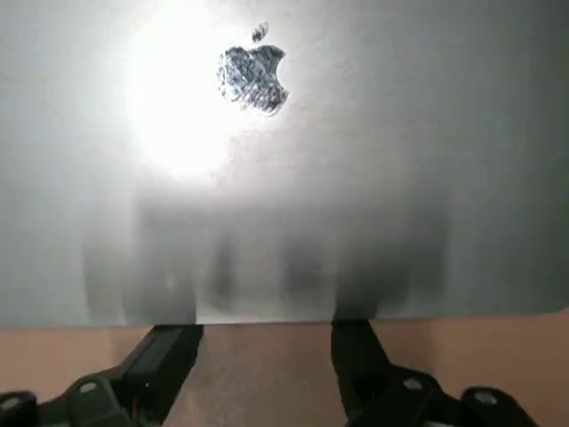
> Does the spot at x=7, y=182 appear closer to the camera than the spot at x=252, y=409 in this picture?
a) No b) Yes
b
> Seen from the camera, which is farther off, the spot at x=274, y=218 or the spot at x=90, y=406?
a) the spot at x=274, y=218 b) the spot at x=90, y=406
a
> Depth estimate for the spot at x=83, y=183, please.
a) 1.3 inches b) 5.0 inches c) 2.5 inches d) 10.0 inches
b
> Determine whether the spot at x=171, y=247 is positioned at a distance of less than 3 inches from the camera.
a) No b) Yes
a
